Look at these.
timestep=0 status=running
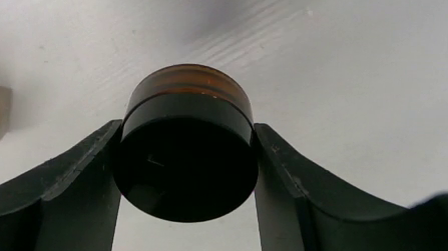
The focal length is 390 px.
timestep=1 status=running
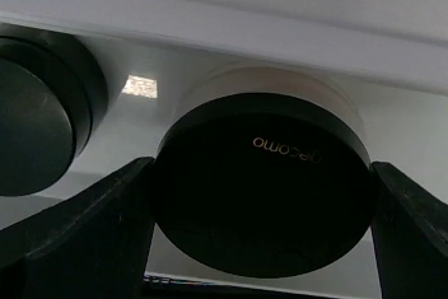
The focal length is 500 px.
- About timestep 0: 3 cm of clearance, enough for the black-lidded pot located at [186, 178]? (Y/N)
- N.
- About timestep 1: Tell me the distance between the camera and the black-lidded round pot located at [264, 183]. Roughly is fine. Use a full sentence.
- From the lens, the black-lidded round pot located at [264, 183] is about 14 cm away.
